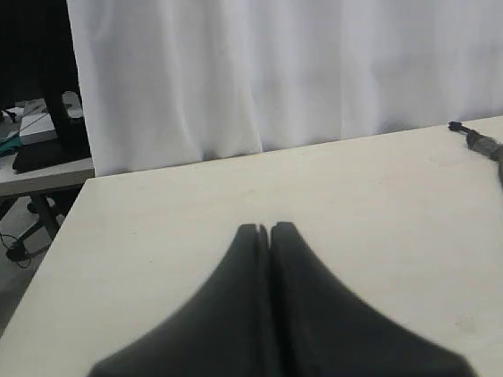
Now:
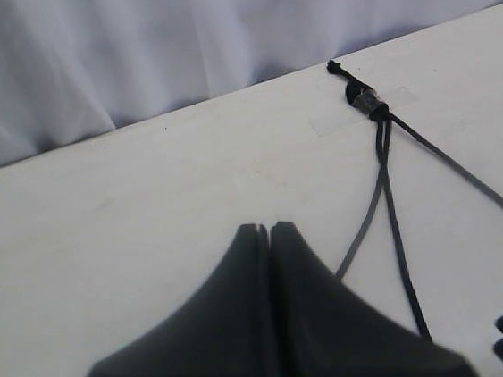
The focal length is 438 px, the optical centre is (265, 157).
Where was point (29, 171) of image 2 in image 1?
[195, 171]
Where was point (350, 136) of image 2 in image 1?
[470, 168]
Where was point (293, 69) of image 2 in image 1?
[417, 126]
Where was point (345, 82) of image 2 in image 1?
[466, 134]
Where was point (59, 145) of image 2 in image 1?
[219, 157]
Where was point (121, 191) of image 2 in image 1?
[265, 186]
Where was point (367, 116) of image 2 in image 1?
[488, 157]
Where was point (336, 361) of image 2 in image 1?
on the gripper
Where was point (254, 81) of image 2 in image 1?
[380, 132]
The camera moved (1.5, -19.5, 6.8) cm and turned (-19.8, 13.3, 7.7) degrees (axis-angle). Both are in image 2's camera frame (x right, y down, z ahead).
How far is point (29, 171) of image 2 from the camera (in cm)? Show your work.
Match in image 1: (195, 171)
Lens distortion: small
Without the rotation = (195, 171) rotated by (19.8, -13.3, -7.7) degrees = (69, 28)
Parallax in y = 28 - 171 = -143 px
Pixels from centre = 28 - 157 = -129 px
Depth = (focal length * move down - pixels from centre * move ahead) / parallax = (438 * (-19.5) - (-129) * 6.8) / (-143) = (-8541 - (-877.2)) / (-143) = -7663.8 / (-143) = 53.6 cm
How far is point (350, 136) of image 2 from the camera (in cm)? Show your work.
Match in image 1: (470, 168)
Lens distortion: small
Without the rotation = (470, 168) rotated by (19.8, -13.3, -7.7) degrees = (354, -4)
Parallax in y = -4 - 136 = -140 px
Pixels from centre = -4 - 157 = -161 px
Depth = (focal length * move down - pixels from centre * move ahead) / parallax = (438 * (-19.5) - (-161) * 6.8) / (-140) = (-8541 - (-1094.8)) / (-140) = -7446.2 / (-140) = 53.2 cm
